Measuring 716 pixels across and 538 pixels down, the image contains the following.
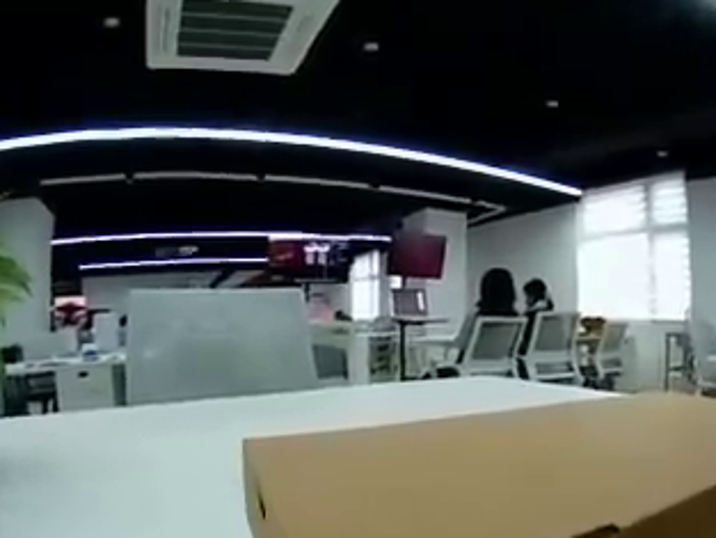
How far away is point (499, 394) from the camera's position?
0.869 meters

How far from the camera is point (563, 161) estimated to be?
4.736 metres

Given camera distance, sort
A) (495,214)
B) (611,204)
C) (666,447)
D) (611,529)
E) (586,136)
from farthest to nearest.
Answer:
(495,214), (611,204), (586,136), (666,447), (611,529)

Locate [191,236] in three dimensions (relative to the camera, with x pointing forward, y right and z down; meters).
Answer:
(5.557, -1.996, -0.456)

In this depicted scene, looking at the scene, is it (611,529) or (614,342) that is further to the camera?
(614,342)

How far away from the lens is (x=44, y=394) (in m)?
2.685

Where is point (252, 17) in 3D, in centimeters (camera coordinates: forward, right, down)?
(223.2, -58.6, -132.7)

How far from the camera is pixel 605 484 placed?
0.408 ft

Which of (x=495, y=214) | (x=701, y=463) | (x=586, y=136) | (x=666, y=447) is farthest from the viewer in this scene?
(x=495, y=214)

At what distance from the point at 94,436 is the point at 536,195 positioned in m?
5.562

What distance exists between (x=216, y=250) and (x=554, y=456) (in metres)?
5.749

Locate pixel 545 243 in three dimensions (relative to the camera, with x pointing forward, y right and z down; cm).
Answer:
(560.8, 225.9, -37.0)

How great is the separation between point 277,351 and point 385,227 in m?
4.805

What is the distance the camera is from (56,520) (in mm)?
311

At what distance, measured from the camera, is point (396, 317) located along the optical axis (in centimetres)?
382.1

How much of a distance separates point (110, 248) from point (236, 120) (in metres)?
2.674

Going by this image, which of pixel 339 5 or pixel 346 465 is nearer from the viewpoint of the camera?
pixel 346 465

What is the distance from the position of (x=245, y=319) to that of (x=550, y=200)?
517.2 cm

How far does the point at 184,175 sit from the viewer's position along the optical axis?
185.94 inches

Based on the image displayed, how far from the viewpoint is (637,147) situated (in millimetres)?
4126

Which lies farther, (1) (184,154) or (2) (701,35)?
(1) (184,154)

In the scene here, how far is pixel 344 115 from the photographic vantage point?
3863 mm

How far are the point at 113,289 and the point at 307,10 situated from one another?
13.788 ft
